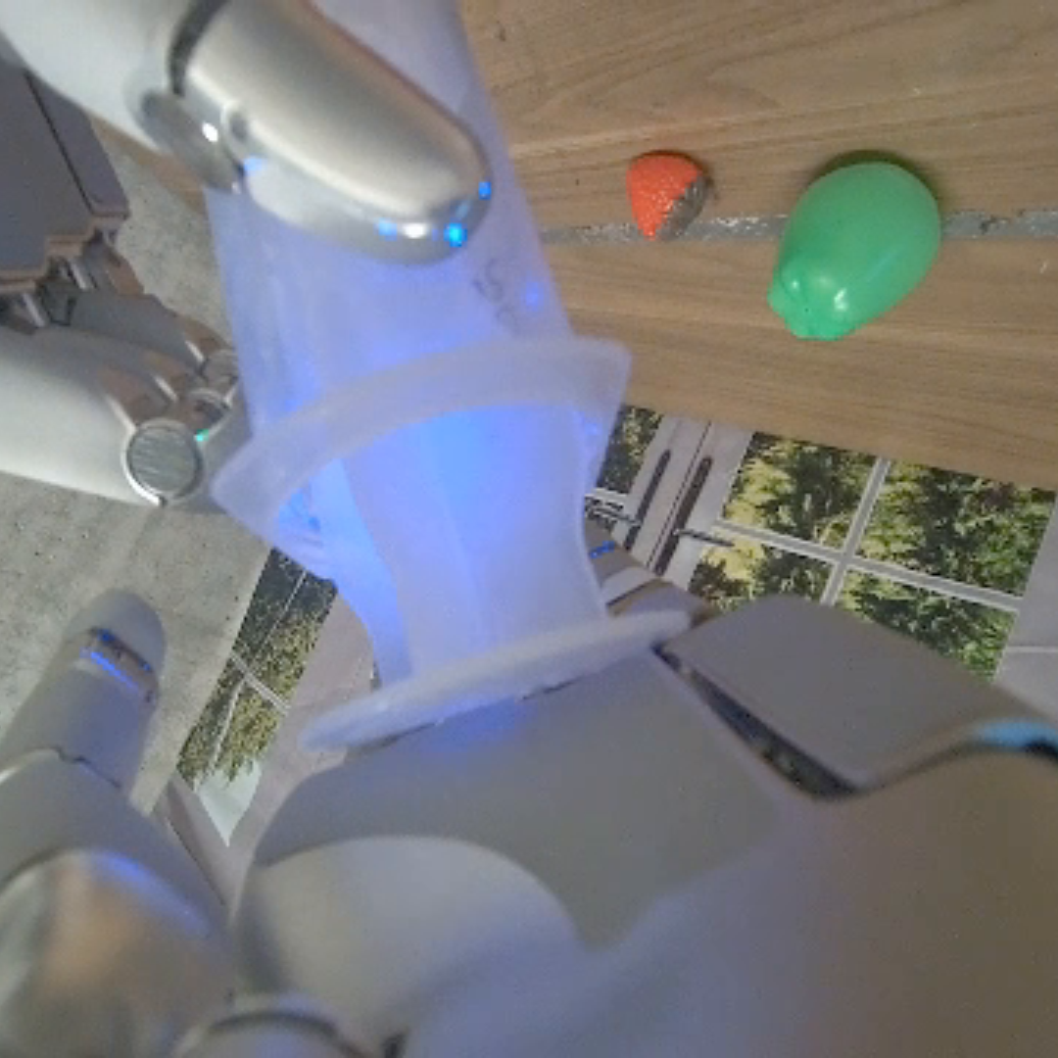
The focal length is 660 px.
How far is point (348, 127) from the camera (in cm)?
7.8
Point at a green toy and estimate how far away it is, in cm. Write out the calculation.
Location: (862, 233)
Opposite edges: (799, 200), (897, 298)
Size in the image = sqrt((897 - 799)^2 + (298 - 200)^2) = 139 px
Actual size ≈ 6.4 cm
Distance from the camera = focal length * actual size / size in the image = 660 * 6.4 / 139 = 30.4 cm
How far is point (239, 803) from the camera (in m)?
0.94
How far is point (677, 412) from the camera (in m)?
0.69
